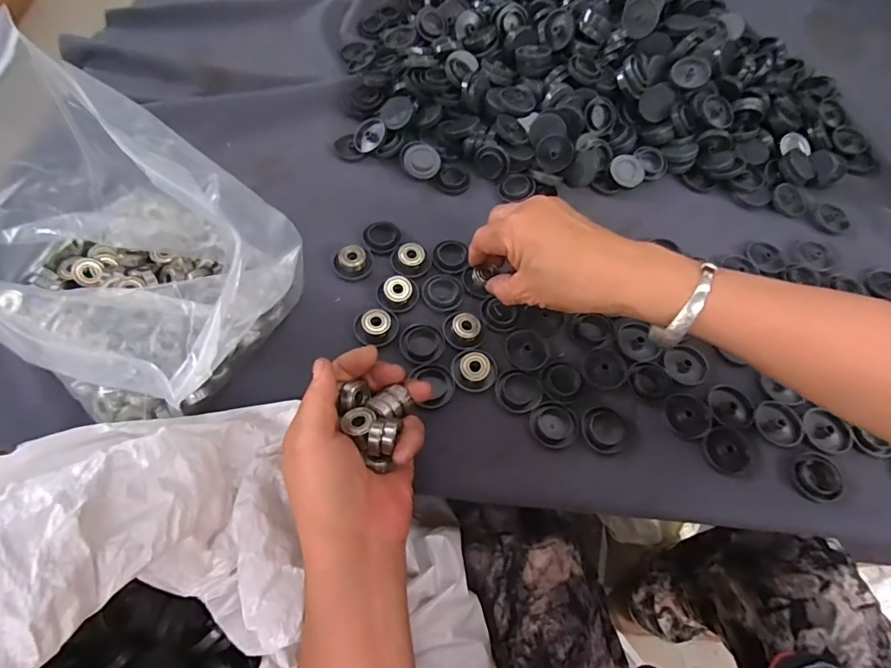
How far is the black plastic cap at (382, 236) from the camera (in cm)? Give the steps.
Edges: (362, 237), (401, 237)
Physical span ≈ 3.3 cm
Apparent span = 401 − 362 = 39 px
Focal length ≈ 490 px
Distance = focal length × physical span ÷ apparent span = 490 × 3.3 ÷ 39 = 41.5 cm
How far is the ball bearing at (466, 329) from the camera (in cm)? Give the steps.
Edges: (451, 327), (481, 327)
Physical span ≈ 2.4 cm
Apparent span = 481 − 451 = 30 px
Distance = focal length × physical span ÷ apparent span = 490 × 2.4 ÷ 30 = 39.2 cm
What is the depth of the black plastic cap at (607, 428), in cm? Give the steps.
Edges: (603, 406), (603, 454)
Physical span ≈ 3.4 cm
Apparent span = 454 − 406 = 48 px
Distance = focal length × physical span ÷ apparent span = 490 × 3.4 ÷ 48 = 34.7 cm
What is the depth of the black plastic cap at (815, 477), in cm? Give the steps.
Edges: (792, 481), (843, 481)
Physical span ≈ 3.5 cm
Apparent span = 843 − 792 = 51 px
Distance = focal length × physical span ÷ apparent span = 490 × 3.5 ÷ 51 = 33.6 cm
